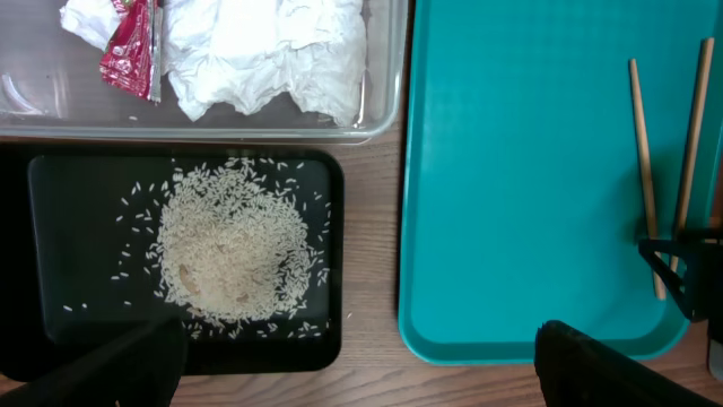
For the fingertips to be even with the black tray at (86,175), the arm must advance 21.2 cm.
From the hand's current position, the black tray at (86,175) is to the left.
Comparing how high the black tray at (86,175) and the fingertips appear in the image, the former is higher.
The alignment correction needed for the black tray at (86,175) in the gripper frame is 23.1 cm to the left and 4.0 cm down.
